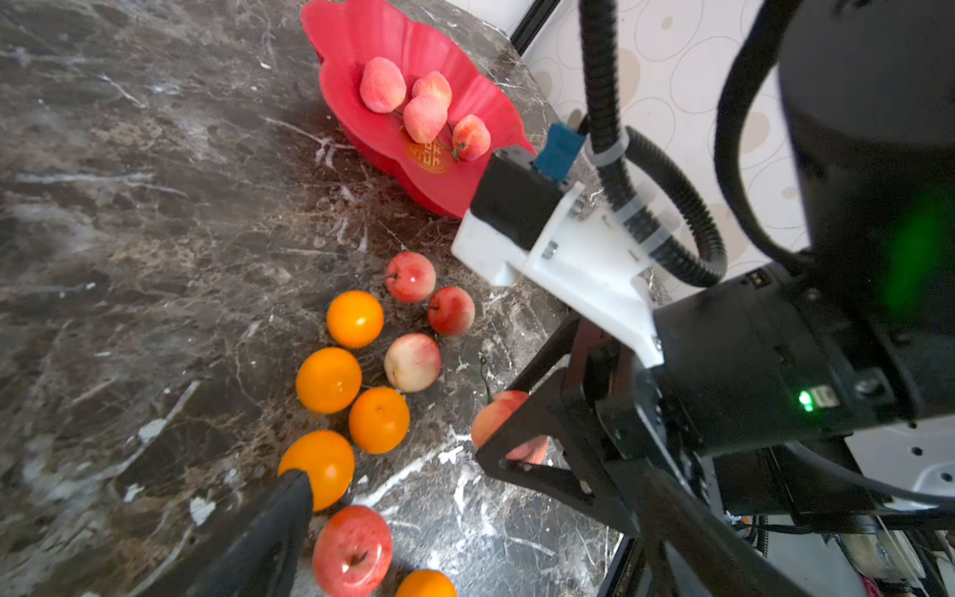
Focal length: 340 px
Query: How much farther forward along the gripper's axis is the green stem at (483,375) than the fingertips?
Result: 15.3 cm ahead.
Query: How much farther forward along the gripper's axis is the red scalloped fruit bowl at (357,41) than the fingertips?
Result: 31.9 cm ahead.
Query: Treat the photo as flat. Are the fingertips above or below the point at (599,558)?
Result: In the photo, the fingertips are above the point at (599,558).
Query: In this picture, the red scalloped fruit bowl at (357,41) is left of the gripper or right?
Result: Left for the red scalloped fruit bowl at (357,41).
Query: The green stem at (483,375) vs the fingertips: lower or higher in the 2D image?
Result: In the 2D image, the green stem at (483,375) appears higher than the fingertips.
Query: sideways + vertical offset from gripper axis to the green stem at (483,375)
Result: It's 0.9 cm right and 8.7 cm down in the gripper's frame.
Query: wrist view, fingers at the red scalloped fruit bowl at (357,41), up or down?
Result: Move up in the image.
